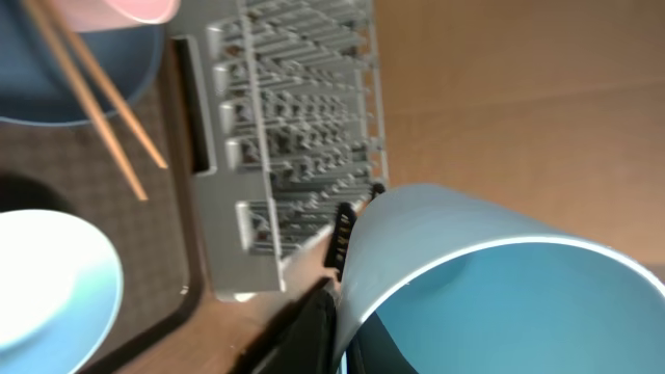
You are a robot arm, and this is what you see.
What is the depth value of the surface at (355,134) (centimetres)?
81.1

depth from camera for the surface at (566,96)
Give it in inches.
31.6

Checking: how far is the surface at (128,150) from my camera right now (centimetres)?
32.1

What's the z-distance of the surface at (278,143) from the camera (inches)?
21.5

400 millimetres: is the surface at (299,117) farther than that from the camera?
yes

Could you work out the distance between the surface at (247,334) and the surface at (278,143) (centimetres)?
29.0

